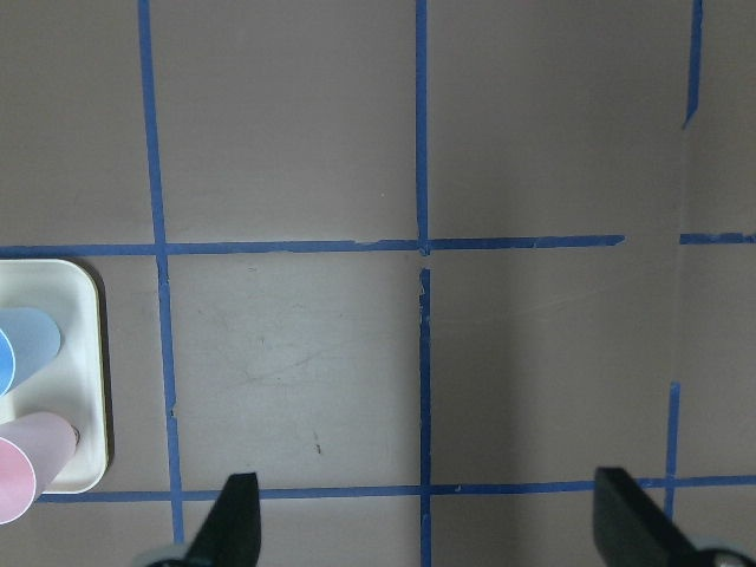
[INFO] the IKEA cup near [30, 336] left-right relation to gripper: Left
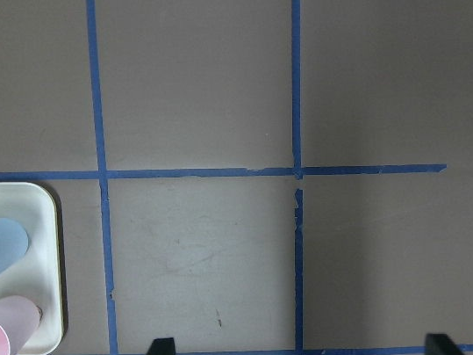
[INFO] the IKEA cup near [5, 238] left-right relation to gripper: Left
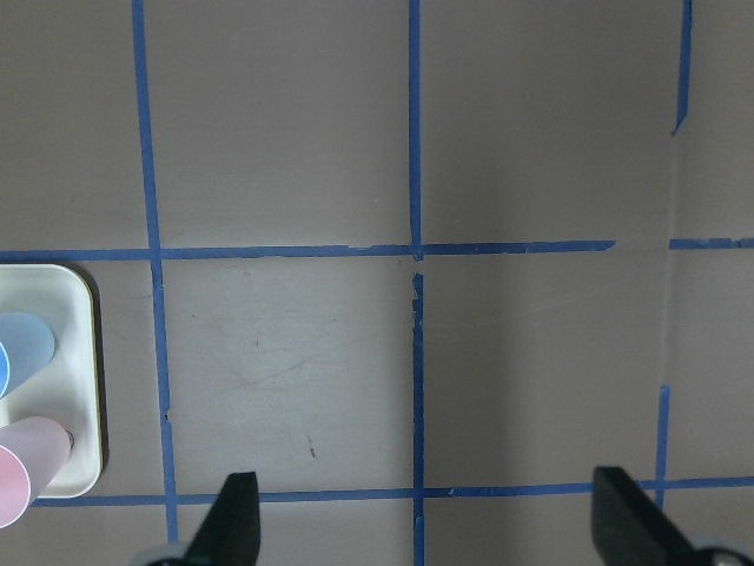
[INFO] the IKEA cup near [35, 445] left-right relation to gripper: Left
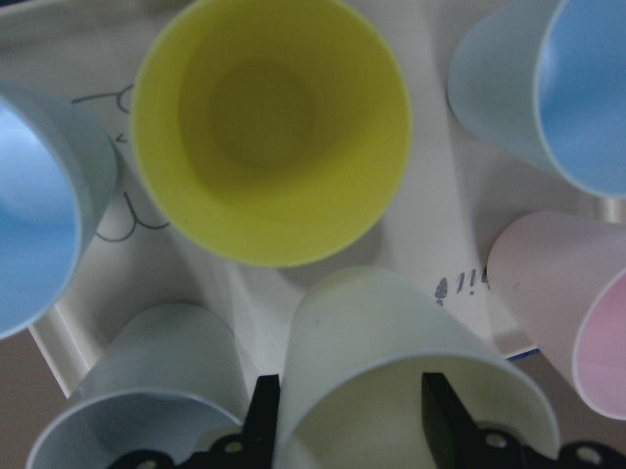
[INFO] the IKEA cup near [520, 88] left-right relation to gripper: Right
